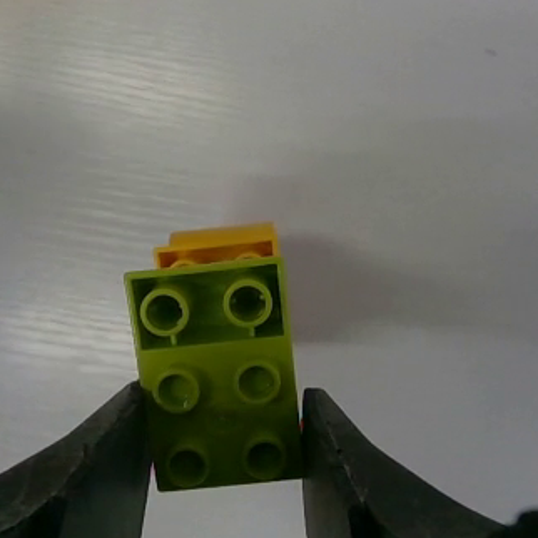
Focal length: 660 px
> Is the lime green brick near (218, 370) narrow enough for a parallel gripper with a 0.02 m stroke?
no
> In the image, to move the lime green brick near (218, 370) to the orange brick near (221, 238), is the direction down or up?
up
